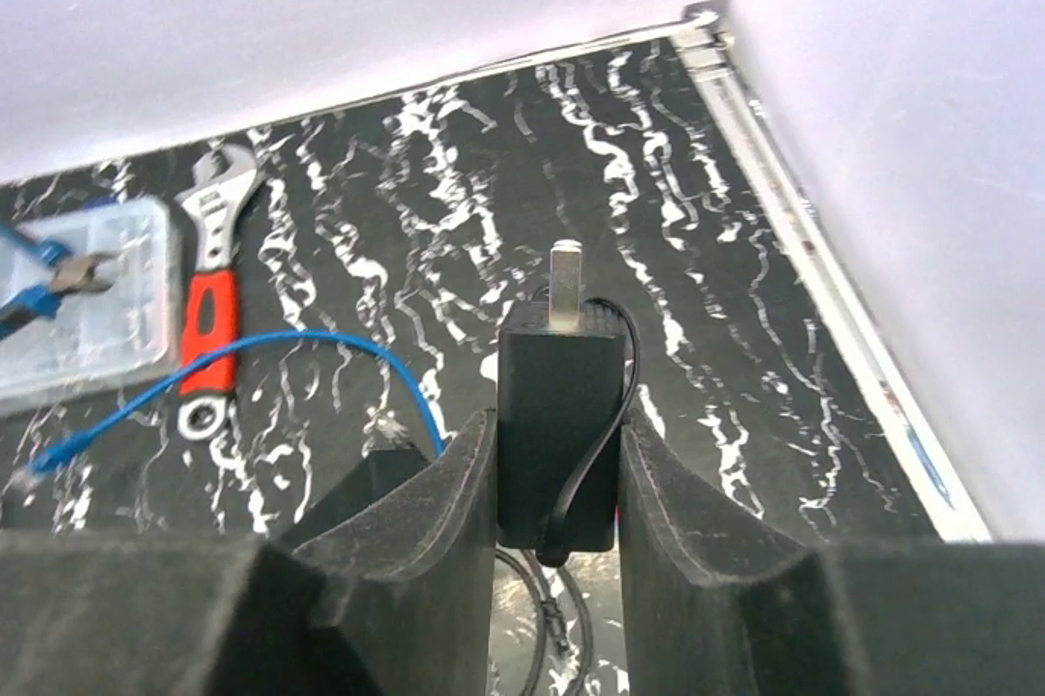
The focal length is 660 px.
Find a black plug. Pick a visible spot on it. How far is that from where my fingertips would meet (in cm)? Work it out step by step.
Where the fingertips would meet: pixel (559, 423), depth ≈ 14.9 cm
Black plug: pixel (560, 391), depth ≈ 13.1 cm
Forward = object depth − fingertip depth = 13.1 − 14.9 = -1.8 cm
Right of the fingertips ≈ 0.0 cm
Down from the fingertips ≈ -0.8 cm
Distance = √(forward² + right² + down²) = √((-1.8)² + 0.0² + (-0.8)²) = 2.0 cm
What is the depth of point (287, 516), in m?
0.425
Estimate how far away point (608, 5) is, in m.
0.598
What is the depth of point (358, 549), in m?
0.072
